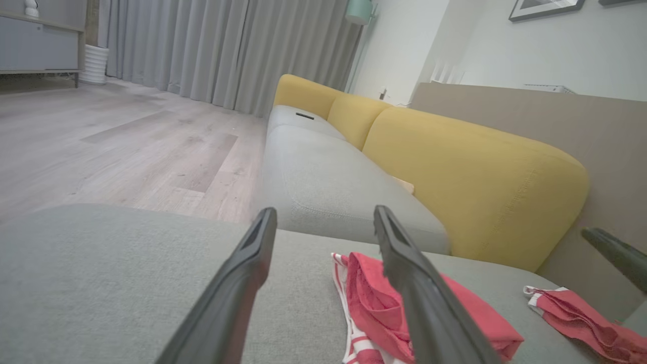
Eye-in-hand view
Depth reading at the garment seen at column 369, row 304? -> 10.1 inches
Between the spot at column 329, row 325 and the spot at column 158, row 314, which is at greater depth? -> The spot at column 329, row 325
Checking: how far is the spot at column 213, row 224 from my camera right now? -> 15.4 inches
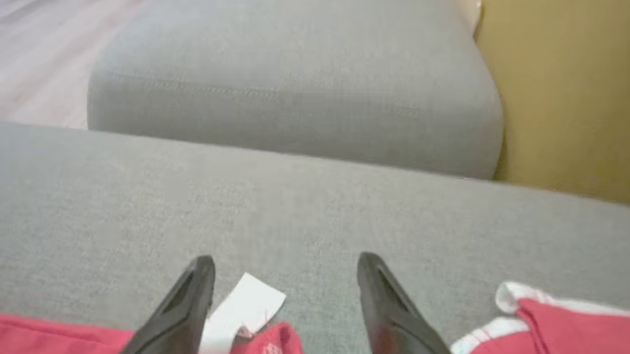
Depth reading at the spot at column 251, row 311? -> 6.5 inches
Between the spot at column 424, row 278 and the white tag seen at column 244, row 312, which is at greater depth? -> The spot at column 424, row 278
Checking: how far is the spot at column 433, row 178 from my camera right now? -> 12.1 inches
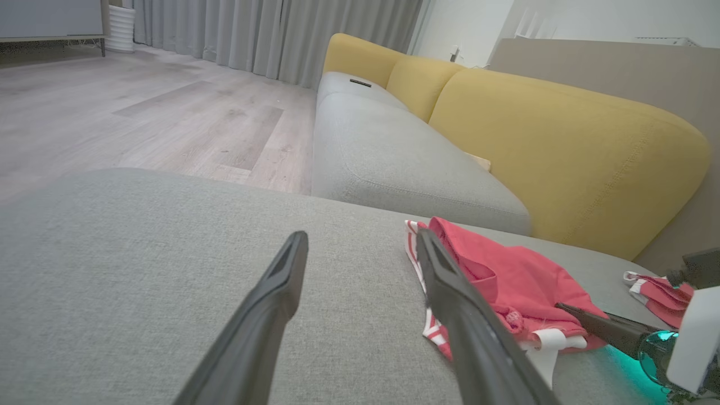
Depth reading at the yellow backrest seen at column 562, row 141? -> 29.7 inches
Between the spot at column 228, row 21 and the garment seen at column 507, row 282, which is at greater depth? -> The spot at column 228, row 21
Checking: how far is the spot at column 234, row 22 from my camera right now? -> 116.7 inches
